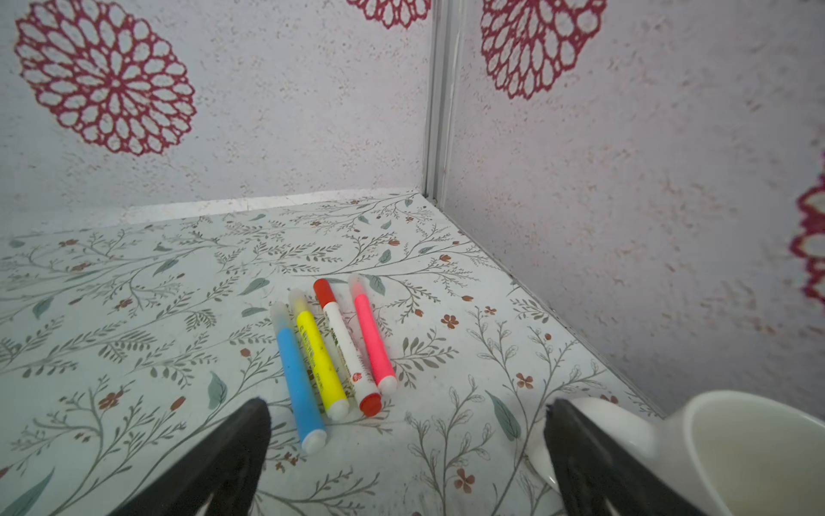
**To aim at the white mug at <678, 450>, must I shift up or down in what my camera sees?**
Go down to aim at the white mug at <678, 450>.

**How much does the wrist need to advance for the fingertips to be even with the red pen cap at <325, 290>, in m?**
Close to 0.177m.

**Sideways distance, fingertips to the white mug at <678, 450>, in m?**
Probably 0.101m right.

**right of the claw: the red pen cap at <325, 290>?**
No

